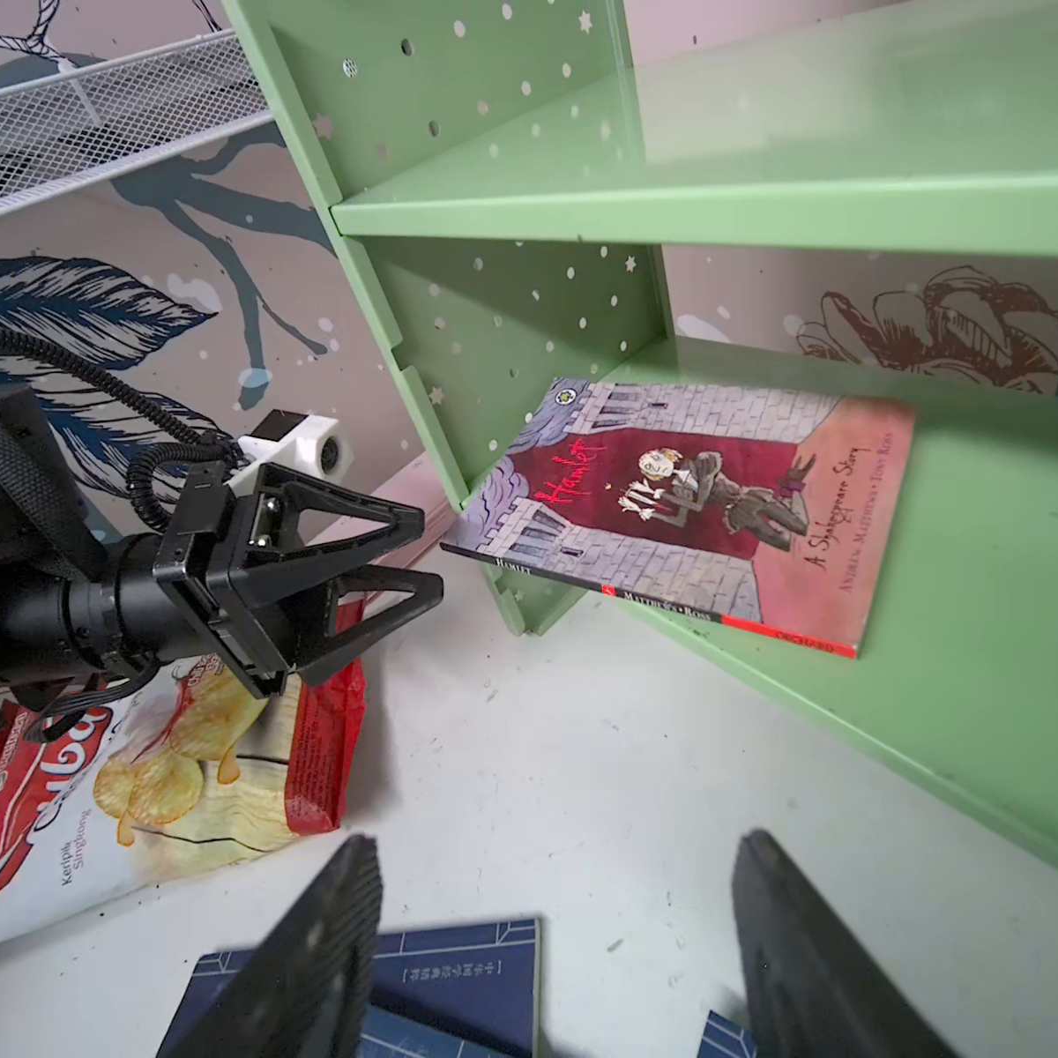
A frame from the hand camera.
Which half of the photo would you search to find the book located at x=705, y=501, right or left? Right.
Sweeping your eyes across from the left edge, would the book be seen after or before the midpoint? After.
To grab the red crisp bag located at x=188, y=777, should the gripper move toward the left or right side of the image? Left.
